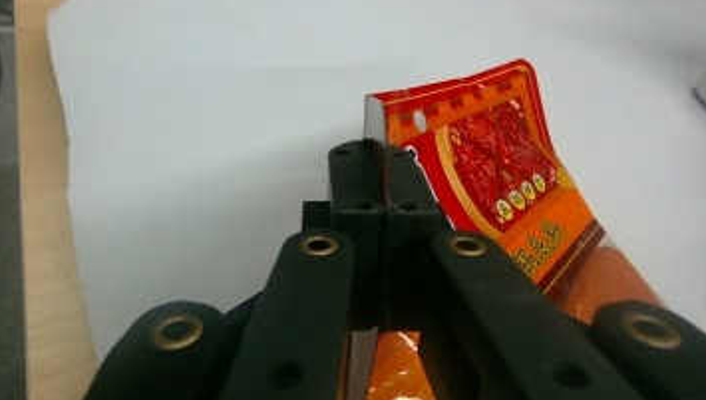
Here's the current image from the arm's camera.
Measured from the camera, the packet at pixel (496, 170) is 17.1 cm away.
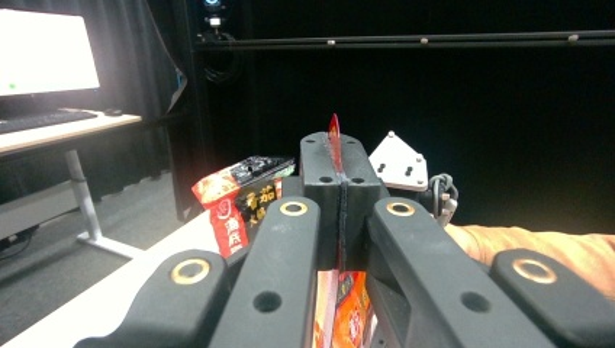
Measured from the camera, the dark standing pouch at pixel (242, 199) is 42.3 cm away.
